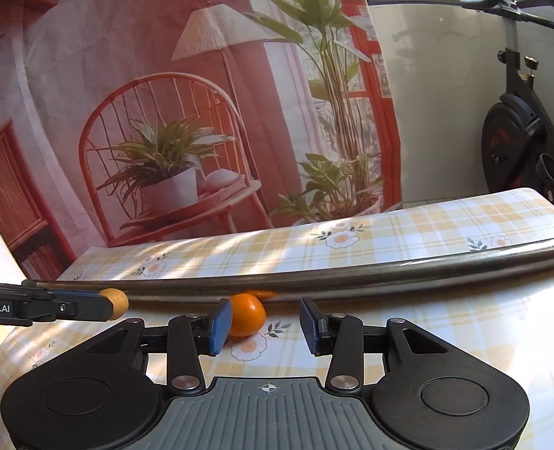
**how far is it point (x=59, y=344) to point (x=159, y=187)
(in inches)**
16.4 inches

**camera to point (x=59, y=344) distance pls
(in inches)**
9.5 inches

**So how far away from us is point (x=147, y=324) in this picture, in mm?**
249 millimeters

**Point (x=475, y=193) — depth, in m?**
1.049 meters

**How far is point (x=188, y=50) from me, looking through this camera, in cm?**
48.8 centimeters

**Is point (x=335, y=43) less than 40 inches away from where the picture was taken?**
Yep

